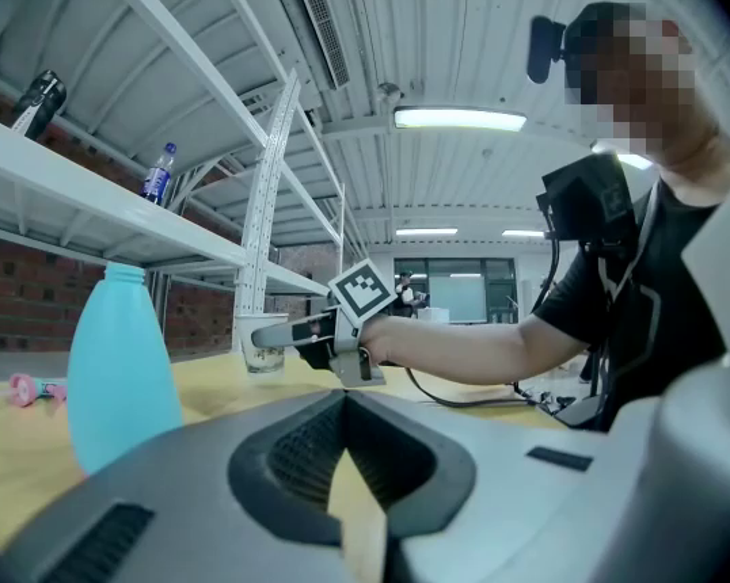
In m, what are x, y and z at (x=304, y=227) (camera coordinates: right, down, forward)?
(-0.384, -0.417, 1.247)

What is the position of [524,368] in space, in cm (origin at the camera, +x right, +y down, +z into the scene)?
(21.8, 10.4, 23.5)

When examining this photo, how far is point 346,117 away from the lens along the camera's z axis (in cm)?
174.9

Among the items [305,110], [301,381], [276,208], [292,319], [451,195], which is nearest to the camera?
[301,381]

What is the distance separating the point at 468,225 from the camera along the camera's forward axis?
157.03 inches

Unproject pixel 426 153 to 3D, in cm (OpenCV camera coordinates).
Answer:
(80.4, -173.5, 227.4)

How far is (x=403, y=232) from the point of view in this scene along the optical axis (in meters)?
3.95

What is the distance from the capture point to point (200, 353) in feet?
3.06

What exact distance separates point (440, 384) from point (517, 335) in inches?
6.82

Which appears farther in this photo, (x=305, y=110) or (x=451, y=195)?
(x=451, y=195)

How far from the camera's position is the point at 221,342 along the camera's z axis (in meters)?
1.11

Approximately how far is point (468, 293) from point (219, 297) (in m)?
4.90

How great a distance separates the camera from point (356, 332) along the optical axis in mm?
237

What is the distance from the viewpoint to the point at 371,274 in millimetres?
255

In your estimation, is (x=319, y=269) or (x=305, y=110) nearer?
(x=305, y=110)

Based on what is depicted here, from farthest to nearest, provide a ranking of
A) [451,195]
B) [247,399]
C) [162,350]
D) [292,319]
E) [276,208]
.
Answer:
[451,195] > [292,319] > [276,208] > [247,399] > [162,350]

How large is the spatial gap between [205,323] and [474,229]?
481.9 cm

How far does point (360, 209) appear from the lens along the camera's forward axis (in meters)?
3.69

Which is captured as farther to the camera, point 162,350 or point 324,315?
point 324,315

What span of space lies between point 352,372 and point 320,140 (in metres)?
2.23

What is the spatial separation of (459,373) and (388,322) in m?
0.12

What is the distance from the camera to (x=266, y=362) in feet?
0.81

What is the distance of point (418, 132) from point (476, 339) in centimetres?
254.5
